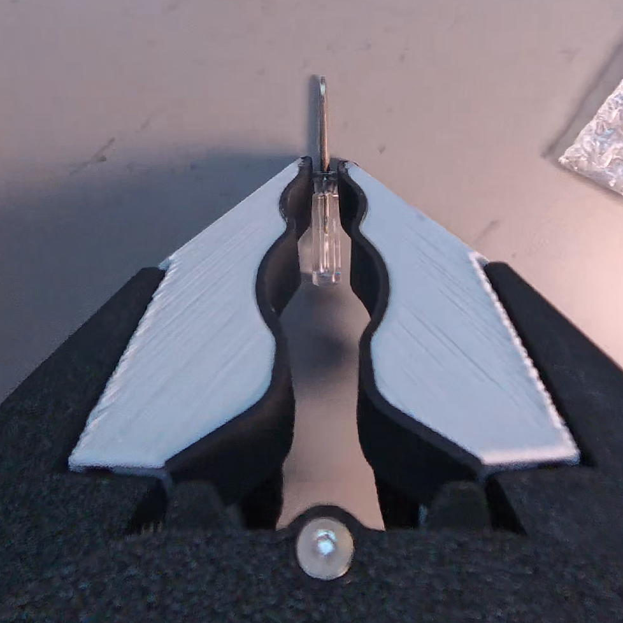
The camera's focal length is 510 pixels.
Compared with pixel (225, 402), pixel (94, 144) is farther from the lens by 0.078 metres.
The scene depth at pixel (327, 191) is 0.149 metres.
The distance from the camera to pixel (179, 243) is 0.159 metres.
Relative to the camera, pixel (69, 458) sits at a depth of 0.069 metres.
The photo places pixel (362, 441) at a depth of 0.084 metres.
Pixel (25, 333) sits 0.169 metres from the camera.
